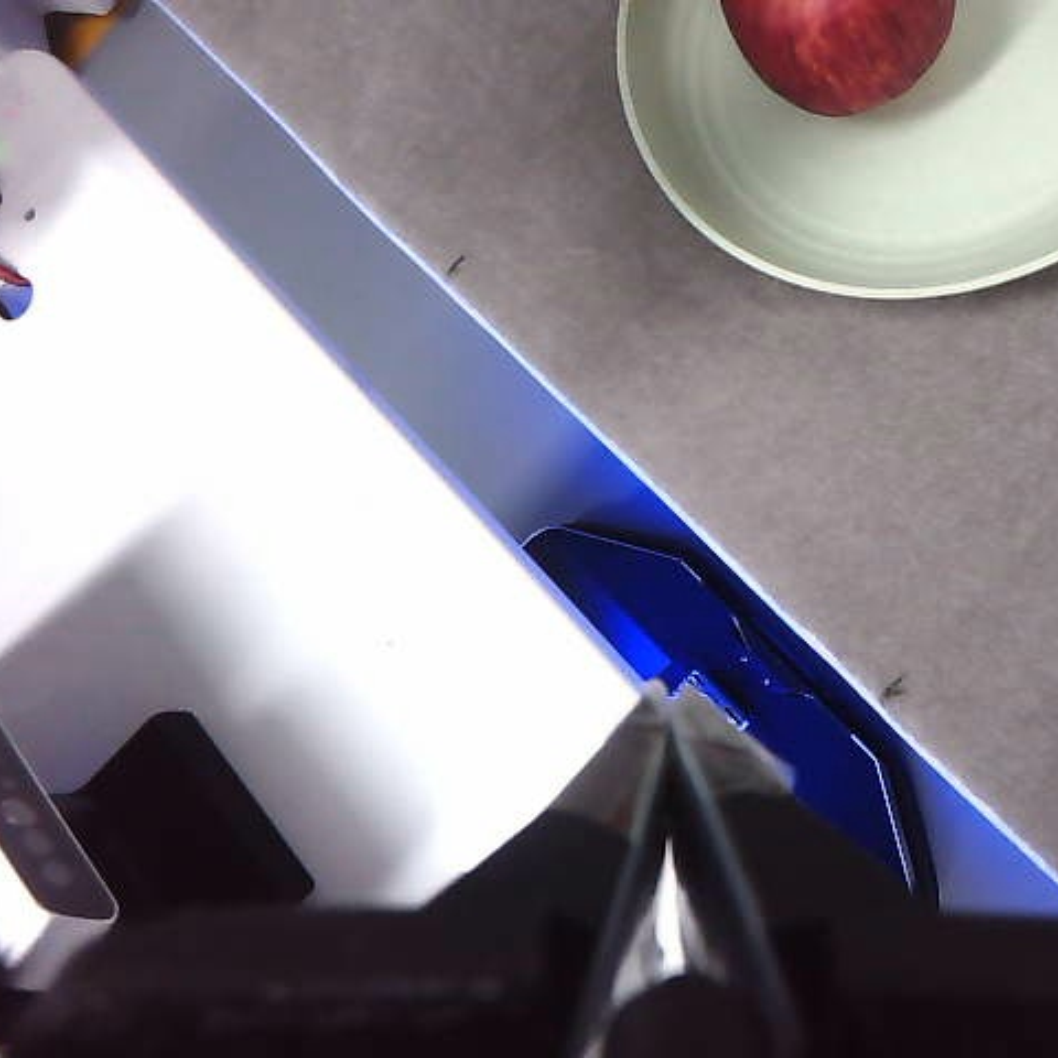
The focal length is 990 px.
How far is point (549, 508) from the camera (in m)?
1.17
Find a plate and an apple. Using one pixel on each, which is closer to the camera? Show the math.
Plate: pixel (986, 179), depth ≈ 32.2 cm
Apple: pixel (836, 49), depth ≈ 29.1 cm
Compare the depths: 29.1 < 32.2
Answer: apple
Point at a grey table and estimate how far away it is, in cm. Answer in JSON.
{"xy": [1052, 574], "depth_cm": 30.3}
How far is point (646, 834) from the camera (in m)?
0.10
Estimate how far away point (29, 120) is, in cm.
44.2
